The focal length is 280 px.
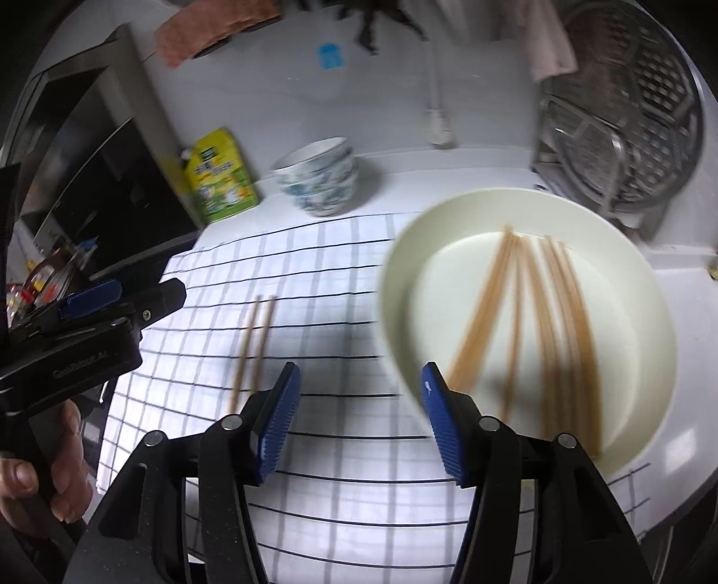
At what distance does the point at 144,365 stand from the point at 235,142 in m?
0.42

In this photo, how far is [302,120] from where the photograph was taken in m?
0.39

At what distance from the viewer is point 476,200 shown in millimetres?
265

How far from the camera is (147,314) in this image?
111 millimetres

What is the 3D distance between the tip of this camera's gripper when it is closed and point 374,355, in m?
0.14

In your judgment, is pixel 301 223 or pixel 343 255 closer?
pixel 343 255

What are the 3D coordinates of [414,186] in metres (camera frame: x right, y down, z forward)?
(0.091, -0.200, 0.427)

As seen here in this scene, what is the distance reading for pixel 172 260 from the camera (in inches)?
17.10

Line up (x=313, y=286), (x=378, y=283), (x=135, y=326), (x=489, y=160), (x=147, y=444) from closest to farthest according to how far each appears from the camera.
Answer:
(x=147, y=444), (x=135, y=326), (x=378, y=283), (x=313, y=286), (x=489, y=160)

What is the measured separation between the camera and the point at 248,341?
12.07 inches

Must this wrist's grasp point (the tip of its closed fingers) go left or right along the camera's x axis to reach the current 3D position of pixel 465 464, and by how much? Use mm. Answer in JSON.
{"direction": "right", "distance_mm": 28}

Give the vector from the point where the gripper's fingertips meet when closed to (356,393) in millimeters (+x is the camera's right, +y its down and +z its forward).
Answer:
(-5, 45, 119)

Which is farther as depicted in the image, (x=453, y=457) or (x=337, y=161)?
(x=337, y=161)

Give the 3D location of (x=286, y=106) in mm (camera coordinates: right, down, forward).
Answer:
(-126, -341, 371)

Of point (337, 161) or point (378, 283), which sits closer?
point (378, 283)

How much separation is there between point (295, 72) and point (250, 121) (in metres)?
0.12

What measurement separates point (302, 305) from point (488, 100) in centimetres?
44.8

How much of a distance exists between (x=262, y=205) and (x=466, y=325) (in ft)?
1.46

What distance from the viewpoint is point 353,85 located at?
341 mm

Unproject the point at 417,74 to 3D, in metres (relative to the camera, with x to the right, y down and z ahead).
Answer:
(0.090, -0.364, 0.315)

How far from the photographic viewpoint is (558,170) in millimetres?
360

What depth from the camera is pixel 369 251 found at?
34.8 centimetres

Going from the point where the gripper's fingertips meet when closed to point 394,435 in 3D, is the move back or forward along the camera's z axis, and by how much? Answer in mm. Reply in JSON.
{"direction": "forward", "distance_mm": 90}

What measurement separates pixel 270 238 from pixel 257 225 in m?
0.09

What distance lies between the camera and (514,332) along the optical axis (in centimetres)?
22.3

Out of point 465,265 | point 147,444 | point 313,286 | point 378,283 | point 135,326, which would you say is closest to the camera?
point 147,444

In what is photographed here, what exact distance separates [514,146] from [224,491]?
1.905 ft
